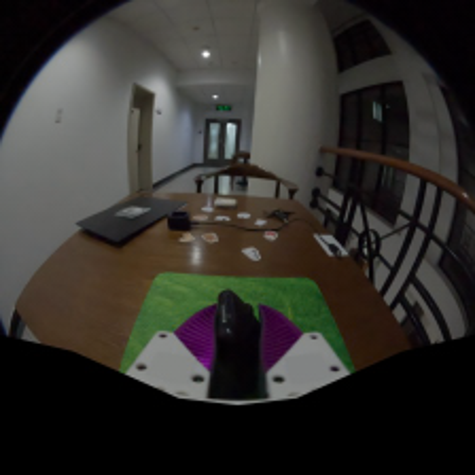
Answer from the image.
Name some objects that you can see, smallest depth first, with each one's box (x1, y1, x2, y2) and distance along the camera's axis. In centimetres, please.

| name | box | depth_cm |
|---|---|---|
| green mat | [121, 274, 354, 373] | 23.3 |
| white card | [242, 248, 261, 261] | 36.1 |
| small sticker | [201, 233, 218, 244] | 39.9 |
| black laptop | [76, 197, 184, 246] | 40.7 |
| white card | [314, 233, 348, 257] | 41.9 |
| black power adapter | [168, 212, 191, 231] | 42.2 |
| small sticker | [263, 231, 278, 242] | 43.1 |
| wooden chair | [195, 163, 299, 199] | 128.3 |

